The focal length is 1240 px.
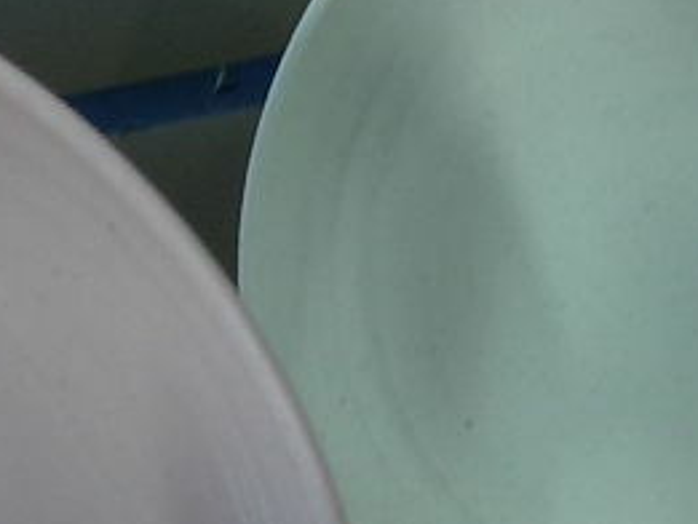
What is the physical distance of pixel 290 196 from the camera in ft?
0.815

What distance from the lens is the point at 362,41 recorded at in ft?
0.818

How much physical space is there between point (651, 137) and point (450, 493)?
86 millimetres

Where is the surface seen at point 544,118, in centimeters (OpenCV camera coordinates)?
(4.1, -3.0, 26.6)

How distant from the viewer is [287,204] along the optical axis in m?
0.249

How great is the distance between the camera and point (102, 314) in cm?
17.0

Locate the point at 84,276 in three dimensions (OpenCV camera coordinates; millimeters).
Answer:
(-37, 2, 169)

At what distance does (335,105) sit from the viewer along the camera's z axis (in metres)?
0.250

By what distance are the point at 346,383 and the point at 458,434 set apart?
27mm

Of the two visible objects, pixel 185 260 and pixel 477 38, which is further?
pixel 477 38

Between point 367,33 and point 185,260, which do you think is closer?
point 185,260

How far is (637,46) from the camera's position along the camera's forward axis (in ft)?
0.873

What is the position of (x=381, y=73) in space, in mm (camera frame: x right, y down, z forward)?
(6, -38, 254)

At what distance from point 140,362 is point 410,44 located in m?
0.112

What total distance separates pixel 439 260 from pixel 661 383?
0.178 feet

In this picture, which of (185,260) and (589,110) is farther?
(589,110)

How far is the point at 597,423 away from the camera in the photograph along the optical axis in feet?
0.880

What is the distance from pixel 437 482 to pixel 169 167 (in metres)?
0.090

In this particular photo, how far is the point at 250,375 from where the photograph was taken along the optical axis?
6.16 inches

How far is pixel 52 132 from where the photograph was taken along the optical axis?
0.160 metres
